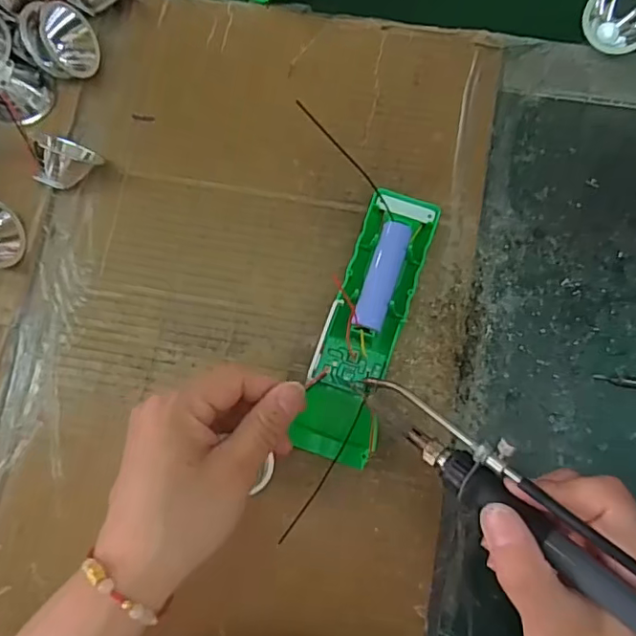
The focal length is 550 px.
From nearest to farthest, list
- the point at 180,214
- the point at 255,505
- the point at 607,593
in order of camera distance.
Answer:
the point at 607,593
the point at 255,505
the point at 180,214

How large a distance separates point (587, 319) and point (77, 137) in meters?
0.338

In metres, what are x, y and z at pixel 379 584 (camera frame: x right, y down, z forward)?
(0.035, 0.151, 0.312)

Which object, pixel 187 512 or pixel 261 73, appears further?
pixel 261 73

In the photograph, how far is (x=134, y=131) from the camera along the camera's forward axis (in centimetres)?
36.2

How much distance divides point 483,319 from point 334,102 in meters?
0.167

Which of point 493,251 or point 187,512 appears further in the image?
point 493,251

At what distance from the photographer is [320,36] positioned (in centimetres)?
35.9

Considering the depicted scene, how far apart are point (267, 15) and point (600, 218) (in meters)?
0.251

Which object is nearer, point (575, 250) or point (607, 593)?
point (607, 593)

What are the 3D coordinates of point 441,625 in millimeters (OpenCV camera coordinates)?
(69, 172, 308)

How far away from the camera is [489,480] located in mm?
247

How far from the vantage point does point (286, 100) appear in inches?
14.10

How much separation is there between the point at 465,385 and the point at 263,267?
0.143 m

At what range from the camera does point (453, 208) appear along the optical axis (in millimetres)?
340

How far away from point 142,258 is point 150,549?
181 mm

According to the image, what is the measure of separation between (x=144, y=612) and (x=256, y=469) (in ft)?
0.237

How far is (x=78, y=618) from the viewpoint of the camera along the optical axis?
22.4cm

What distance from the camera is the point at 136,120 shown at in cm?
36.3

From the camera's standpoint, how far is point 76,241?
0.351m

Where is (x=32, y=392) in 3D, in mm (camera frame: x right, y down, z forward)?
(-170, 44, 335)

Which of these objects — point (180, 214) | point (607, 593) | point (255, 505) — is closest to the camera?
point (607, 593)

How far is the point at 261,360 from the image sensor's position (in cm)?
33.6
